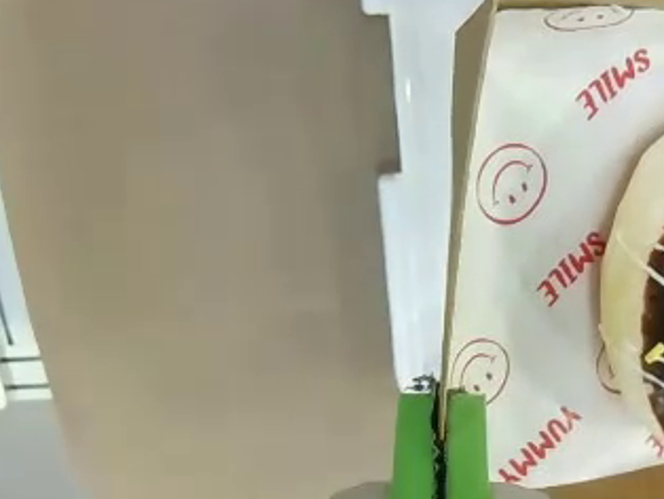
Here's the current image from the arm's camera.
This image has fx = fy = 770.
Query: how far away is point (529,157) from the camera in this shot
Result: 0.142 m
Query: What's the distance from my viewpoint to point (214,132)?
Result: 0.479 m
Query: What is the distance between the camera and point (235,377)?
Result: 0.538 m
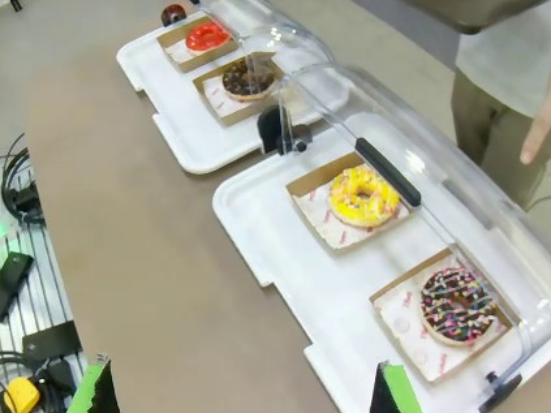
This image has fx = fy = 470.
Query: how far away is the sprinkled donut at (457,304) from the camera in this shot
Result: 0.525 m
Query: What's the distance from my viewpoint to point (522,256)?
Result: 0.392 m
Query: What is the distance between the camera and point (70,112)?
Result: 0.898 m
